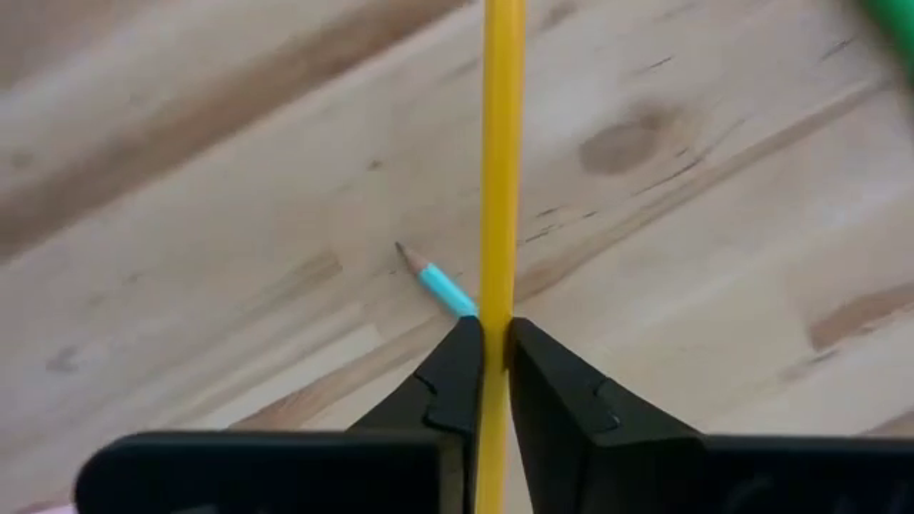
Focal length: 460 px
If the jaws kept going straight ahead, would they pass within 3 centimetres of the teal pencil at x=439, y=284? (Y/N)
Y.

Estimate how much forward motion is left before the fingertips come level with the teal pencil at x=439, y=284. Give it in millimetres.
Close to 53 millimetres.

